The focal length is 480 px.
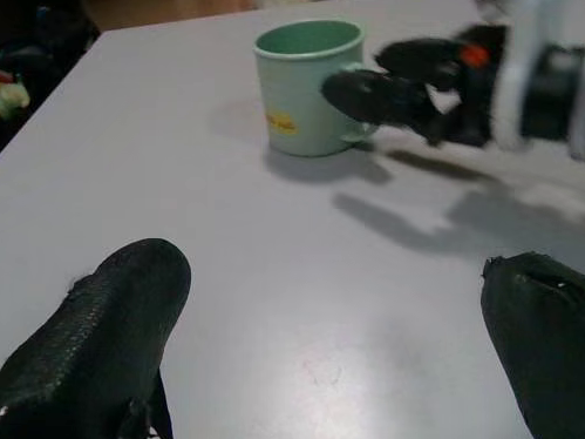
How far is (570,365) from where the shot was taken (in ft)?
0.229

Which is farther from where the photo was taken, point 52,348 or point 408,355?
point 408,355

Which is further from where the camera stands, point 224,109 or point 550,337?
point 224,109

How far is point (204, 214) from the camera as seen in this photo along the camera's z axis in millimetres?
332

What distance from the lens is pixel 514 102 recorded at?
0.742 feet

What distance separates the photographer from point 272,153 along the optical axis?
38.4 centimetres

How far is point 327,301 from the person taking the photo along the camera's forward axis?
0.844ft

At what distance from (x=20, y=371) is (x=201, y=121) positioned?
393 millimetres

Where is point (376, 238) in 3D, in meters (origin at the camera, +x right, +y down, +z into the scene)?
(0.051, 0.012, 0.292)

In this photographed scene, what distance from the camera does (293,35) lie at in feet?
1.226

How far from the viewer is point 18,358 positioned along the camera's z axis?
0.211ft

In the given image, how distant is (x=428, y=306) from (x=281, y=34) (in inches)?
9.38

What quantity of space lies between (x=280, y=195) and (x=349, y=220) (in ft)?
0.186

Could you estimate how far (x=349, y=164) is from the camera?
1.166ft

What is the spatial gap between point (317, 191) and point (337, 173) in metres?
0.025

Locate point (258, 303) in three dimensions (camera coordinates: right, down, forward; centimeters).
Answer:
(-1.9, 4.6, 26.1)

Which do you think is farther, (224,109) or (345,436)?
(224,109)
